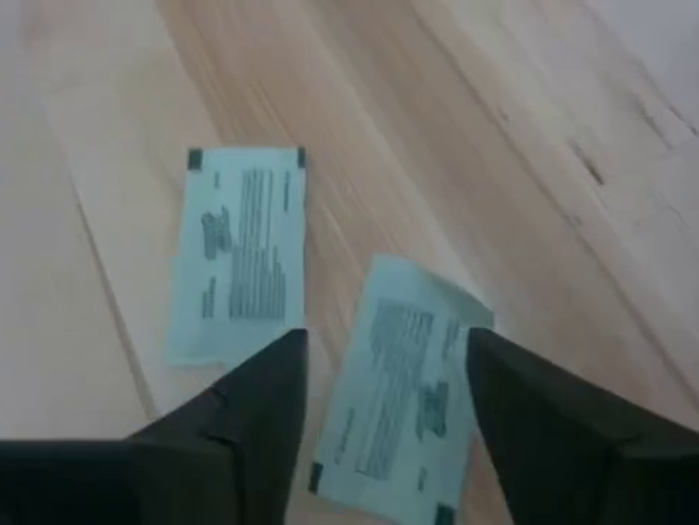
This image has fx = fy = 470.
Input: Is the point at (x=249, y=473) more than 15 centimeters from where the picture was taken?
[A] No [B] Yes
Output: A
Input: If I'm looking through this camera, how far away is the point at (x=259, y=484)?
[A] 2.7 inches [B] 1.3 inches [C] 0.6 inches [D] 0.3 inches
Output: A
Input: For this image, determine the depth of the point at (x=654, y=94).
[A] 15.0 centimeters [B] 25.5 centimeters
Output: A
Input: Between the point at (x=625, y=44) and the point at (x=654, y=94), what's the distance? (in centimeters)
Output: 2.0 centimeters.
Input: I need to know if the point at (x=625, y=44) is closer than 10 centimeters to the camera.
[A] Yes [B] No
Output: B
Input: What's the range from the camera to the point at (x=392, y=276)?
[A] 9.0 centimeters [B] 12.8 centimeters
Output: B
